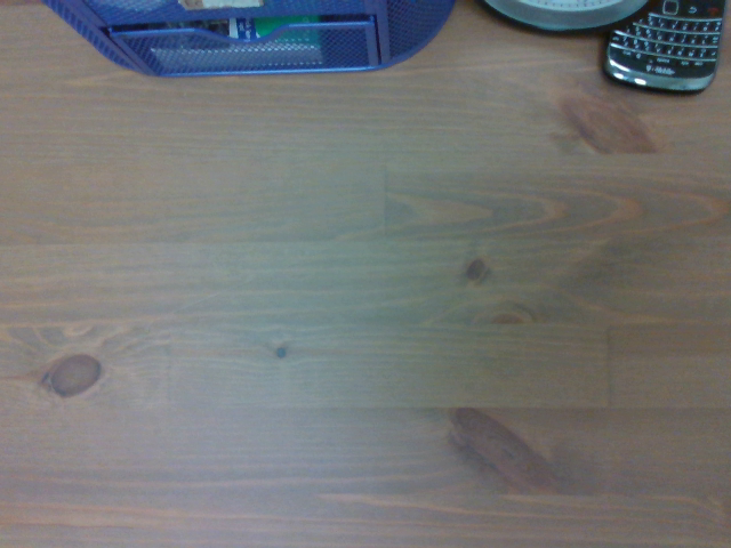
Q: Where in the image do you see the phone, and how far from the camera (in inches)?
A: <669, 51>, 15.0 inches
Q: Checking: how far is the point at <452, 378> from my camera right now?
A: 15.1 inches.
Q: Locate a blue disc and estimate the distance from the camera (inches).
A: I can't find the blue disc in this picture.
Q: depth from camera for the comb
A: I don't see the comb anywhere in the frame.
